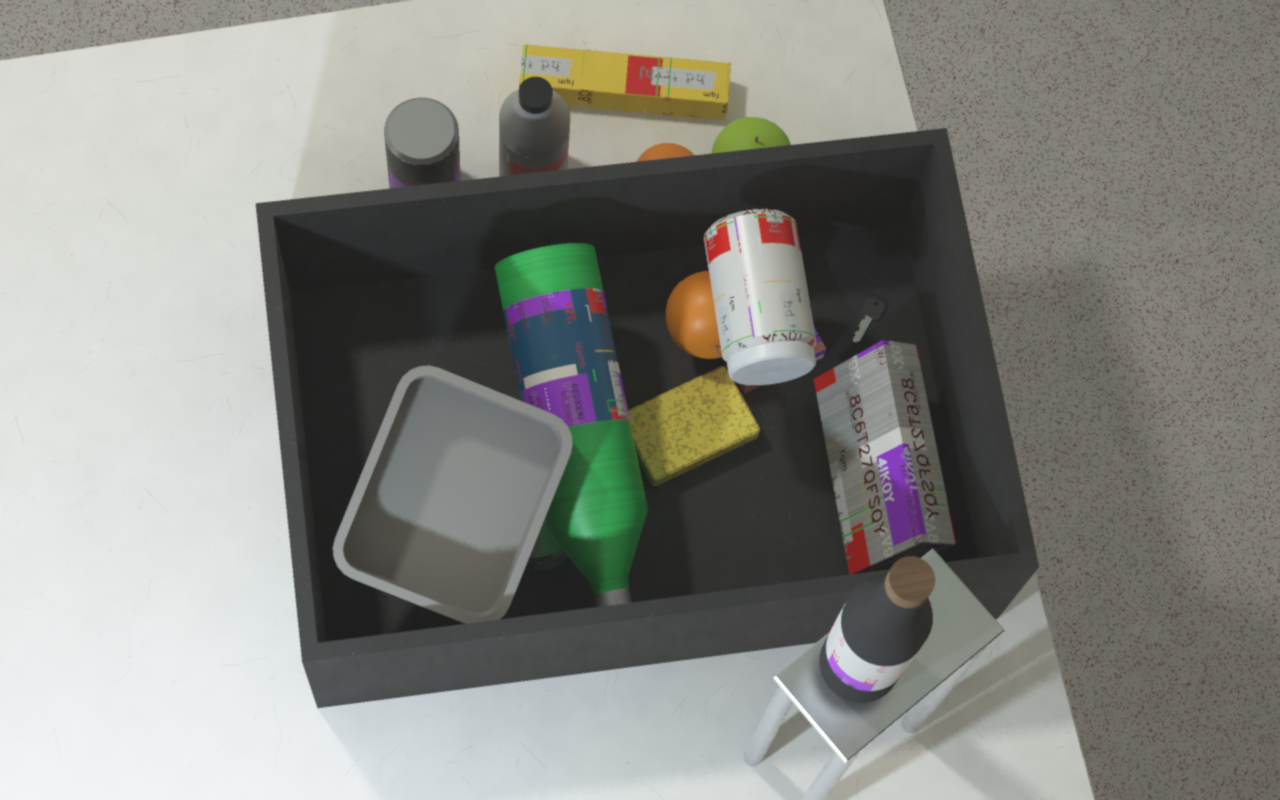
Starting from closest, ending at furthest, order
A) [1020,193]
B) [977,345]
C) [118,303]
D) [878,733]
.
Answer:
[878,733] < [977,345] < [118,303] < [1020,193]

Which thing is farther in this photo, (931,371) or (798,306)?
(931,371)

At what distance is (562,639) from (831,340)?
1.385 feet

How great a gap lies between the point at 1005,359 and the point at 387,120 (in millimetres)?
1044

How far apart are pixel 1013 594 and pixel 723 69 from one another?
1.878 feet

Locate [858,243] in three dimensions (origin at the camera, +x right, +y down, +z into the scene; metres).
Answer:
(0.204, -0.146, 2.181)

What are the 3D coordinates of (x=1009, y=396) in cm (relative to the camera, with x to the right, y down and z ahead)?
(44.7, -0.4, 282.9)

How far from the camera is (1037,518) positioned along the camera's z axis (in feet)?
9.11

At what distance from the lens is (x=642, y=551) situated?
6.783 feet

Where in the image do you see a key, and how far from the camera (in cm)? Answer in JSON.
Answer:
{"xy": [869, 315], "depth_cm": 215.3}

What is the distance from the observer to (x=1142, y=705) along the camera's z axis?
2.71 metres

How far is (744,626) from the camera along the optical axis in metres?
1.95

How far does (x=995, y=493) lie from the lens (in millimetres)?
1967

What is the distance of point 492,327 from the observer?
83.90 inches

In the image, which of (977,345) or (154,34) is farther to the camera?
(154,34)

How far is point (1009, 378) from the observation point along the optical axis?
2.84 meters

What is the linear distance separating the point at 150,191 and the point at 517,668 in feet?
1.89

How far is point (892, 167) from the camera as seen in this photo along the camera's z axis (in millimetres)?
2068
